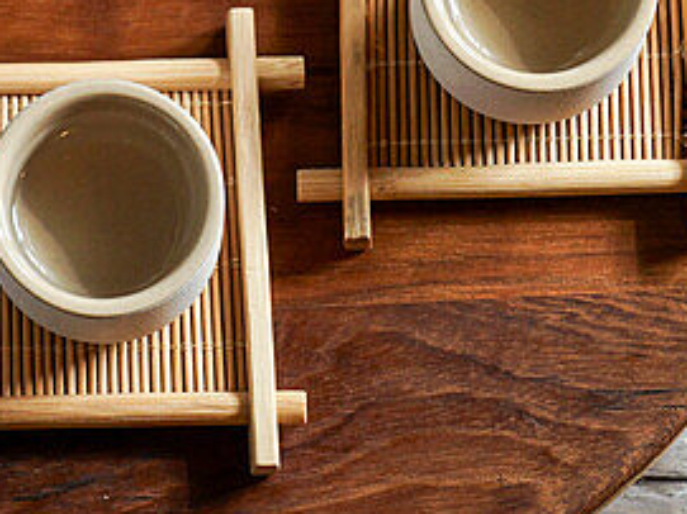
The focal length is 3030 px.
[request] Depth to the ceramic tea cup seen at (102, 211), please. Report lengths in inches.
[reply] 27.8
